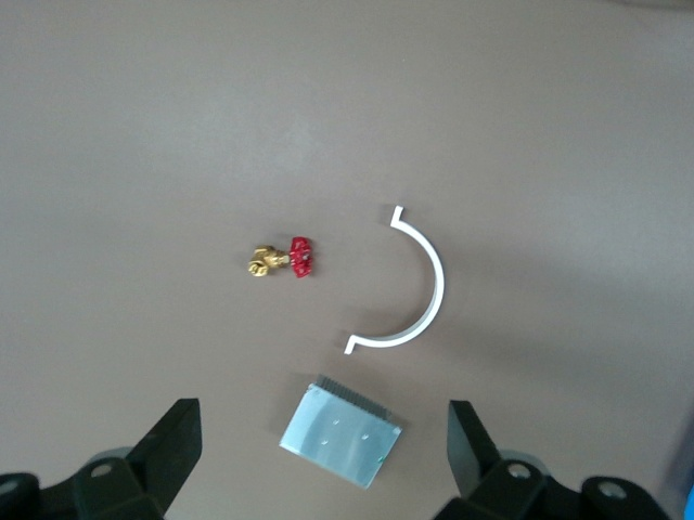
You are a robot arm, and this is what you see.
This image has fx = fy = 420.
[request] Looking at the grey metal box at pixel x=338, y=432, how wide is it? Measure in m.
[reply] 0.130 metres
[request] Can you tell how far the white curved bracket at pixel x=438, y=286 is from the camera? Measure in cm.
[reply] 51.9 centimetres
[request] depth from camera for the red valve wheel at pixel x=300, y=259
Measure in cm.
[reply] 50.6 centimetres
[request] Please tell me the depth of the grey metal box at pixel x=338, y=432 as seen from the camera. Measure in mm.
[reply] 540 millimetres
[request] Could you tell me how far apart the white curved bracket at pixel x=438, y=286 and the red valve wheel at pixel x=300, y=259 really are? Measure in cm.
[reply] 17.2 centimetres
